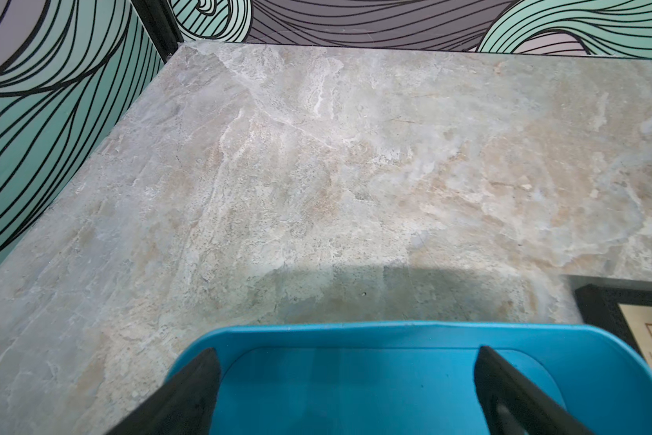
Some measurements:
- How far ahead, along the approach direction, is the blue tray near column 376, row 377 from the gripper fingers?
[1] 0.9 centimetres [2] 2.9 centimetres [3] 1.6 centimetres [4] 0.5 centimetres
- 2
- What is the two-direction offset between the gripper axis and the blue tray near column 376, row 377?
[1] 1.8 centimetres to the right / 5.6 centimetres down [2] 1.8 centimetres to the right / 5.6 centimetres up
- 1
